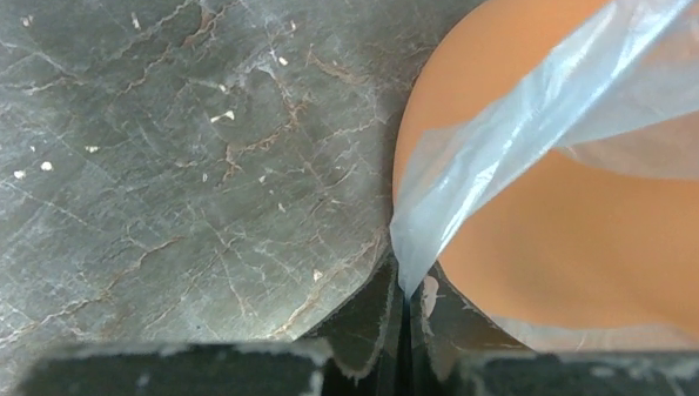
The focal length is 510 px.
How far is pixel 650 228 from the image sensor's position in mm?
125

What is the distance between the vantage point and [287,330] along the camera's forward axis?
0.214 meters

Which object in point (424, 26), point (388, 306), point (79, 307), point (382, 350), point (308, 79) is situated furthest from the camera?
point (424, 26)

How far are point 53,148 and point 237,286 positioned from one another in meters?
0.077

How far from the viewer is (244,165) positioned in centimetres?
20.3

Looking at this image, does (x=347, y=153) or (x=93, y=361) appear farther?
(x=347, y=153)

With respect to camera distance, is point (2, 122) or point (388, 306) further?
point (2, 122)

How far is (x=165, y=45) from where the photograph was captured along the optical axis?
0.188 metres

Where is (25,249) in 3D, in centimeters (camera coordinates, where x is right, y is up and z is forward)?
(-9.9, -1.6, 17.1)

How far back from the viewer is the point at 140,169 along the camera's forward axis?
186 millimetres

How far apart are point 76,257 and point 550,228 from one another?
151 mm

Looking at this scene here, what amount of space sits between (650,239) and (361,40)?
15.0cm

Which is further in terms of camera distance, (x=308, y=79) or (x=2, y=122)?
(x=308, y=79)

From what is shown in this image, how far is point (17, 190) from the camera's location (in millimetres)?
169

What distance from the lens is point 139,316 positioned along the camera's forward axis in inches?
7.36

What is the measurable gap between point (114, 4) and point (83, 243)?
8.1cm

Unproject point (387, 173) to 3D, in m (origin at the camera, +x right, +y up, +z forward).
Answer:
(0.018, 0.011, 0.236)

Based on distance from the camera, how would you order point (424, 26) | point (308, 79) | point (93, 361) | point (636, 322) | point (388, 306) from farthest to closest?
1. point (424, 26)
2. point (308, 79)
3. point (636, 322)
4. point (388, 306)
5. point (93, 361)

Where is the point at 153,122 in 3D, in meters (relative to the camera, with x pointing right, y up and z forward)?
(-0.068, 0.026, 0.187)

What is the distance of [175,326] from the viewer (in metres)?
0.193

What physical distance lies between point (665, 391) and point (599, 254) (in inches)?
4.59

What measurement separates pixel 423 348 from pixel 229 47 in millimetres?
157

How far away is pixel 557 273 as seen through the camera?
5.63 inches
